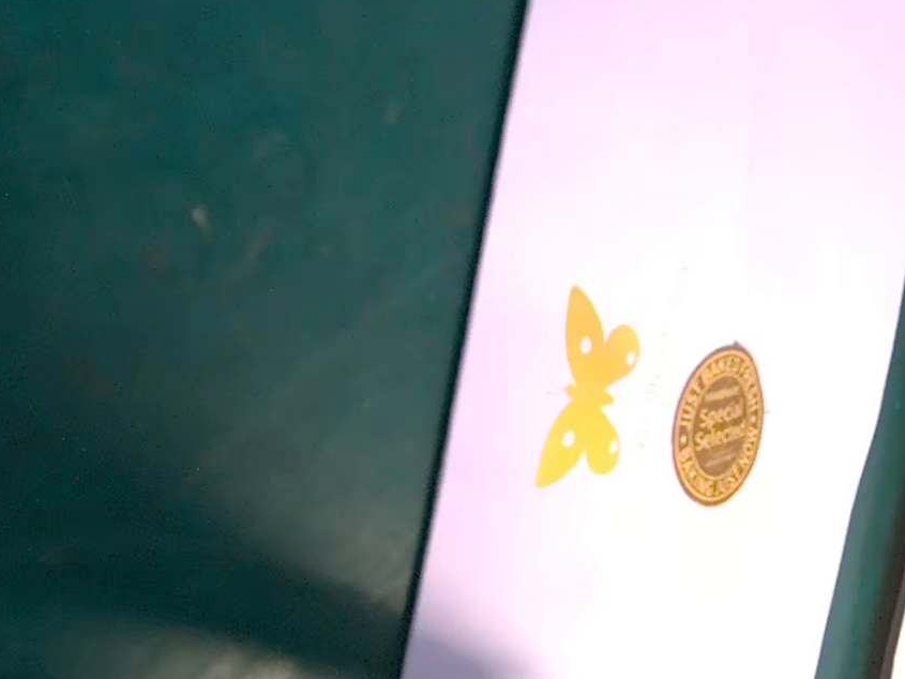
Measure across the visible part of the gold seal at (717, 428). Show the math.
Real span ≈ 2.5 cm
Opposite edges: (711, 505), (725, 347)
Span in pixels = √((725 − 711)² + (505 − 347)²) = 159 px
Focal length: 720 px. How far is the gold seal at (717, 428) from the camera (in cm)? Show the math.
Distance from the camera = focal length × real span / span in pixels = 720 × 2.5 / 159 = 11.3 cm
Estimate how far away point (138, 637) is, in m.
0.068
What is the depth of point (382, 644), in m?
0.085
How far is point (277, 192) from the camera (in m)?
0.069
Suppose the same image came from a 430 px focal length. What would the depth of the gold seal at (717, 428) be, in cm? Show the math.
Distance from the camera = focal length × real span / span in pixels = 430 × 2.5 / 159 = 6.8 cm
